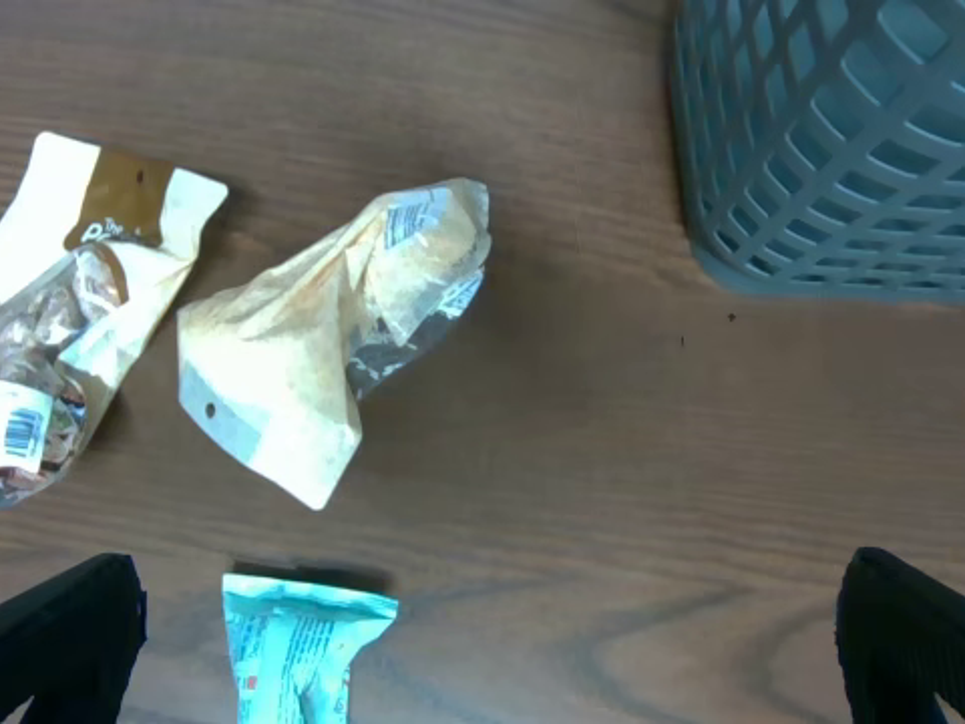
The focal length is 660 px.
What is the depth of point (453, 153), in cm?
42.9
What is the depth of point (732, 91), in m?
0.330
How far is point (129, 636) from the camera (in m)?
0.096
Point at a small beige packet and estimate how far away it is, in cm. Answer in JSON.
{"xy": [278, 365], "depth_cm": 31.4}
